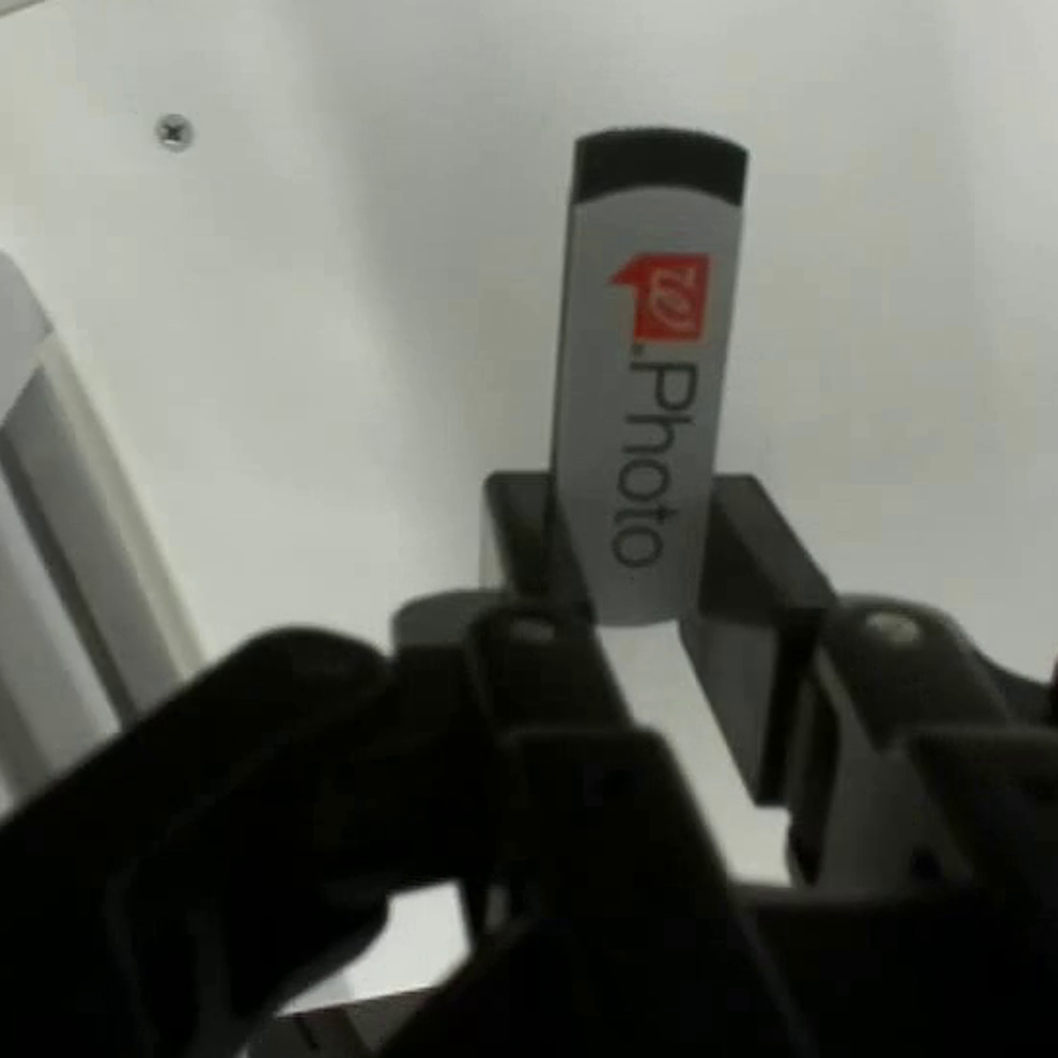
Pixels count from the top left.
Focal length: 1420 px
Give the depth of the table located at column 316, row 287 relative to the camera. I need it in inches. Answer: 12.8 inches
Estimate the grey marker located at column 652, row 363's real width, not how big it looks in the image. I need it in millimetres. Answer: 18 millimetres
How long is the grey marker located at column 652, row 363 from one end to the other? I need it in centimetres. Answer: 5.5 centimetres
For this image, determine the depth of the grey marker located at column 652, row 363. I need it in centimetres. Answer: 15.5 centimetres
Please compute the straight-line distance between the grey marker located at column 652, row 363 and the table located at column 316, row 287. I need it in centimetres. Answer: 17.9 centimetres
